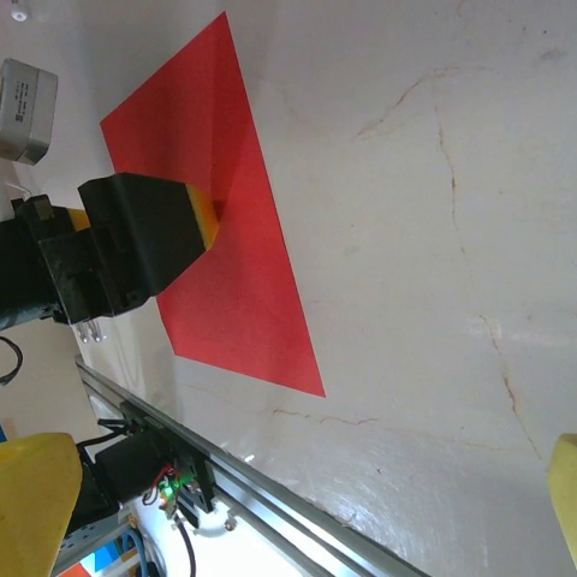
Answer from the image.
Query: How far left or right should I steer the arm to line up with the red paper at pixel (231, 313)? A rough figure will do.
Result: Best guess: 5 cm left.
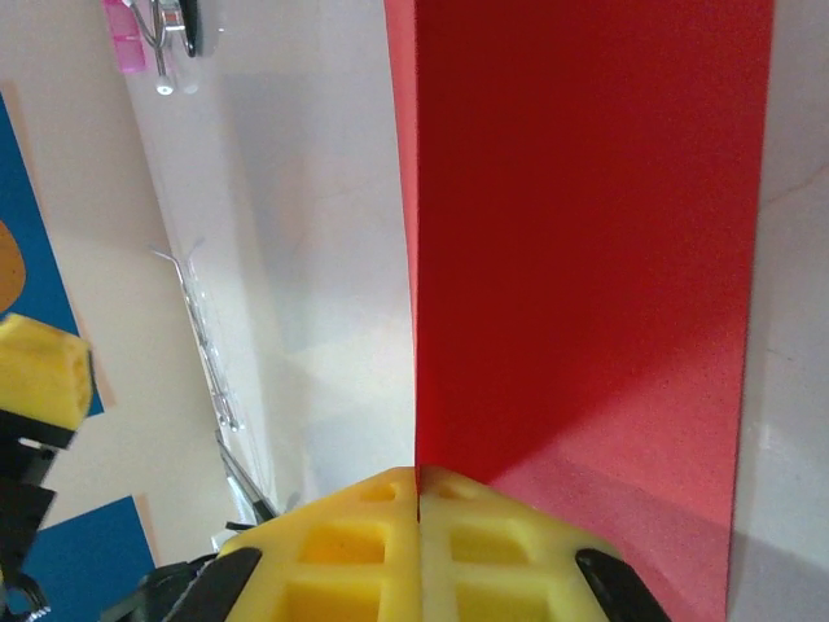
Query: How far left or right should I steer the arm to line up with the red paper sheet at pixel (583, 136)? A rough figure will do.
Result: Best guess: 3 cm right.
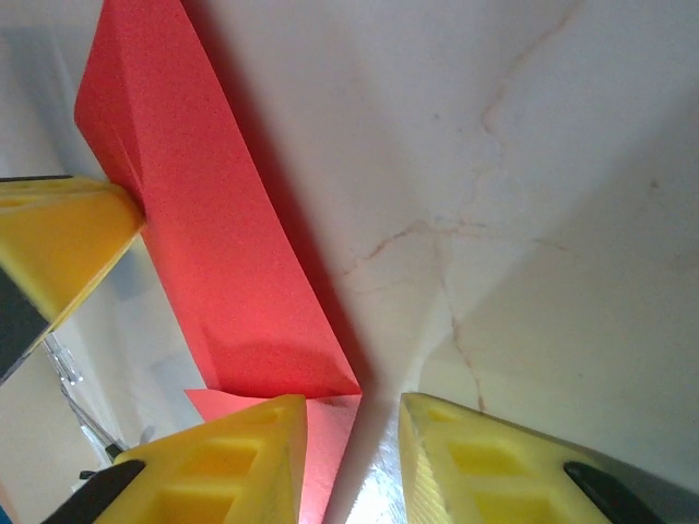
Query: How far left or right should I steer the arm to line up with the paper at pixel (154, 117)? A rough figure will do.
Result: Best guess: 5 cm left.
